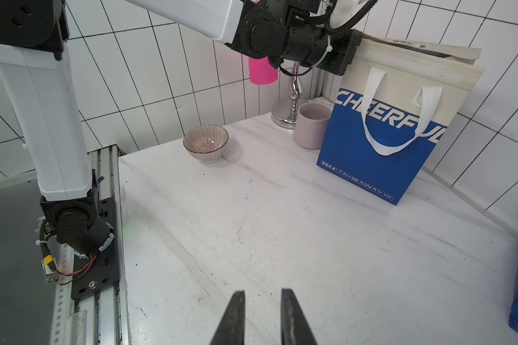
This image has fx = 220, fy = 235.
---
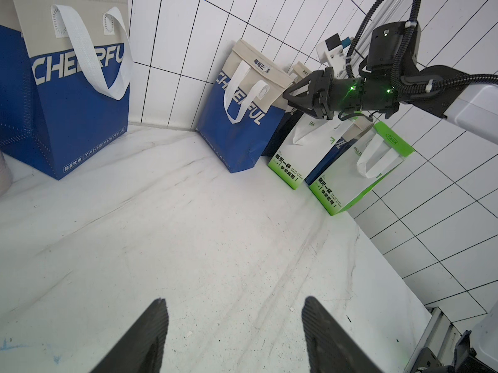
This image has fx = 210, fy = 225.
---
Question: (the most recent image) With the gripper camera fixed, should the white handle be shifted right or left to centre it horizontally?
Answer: Right.

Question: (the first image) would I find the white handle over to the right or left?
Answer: Right.

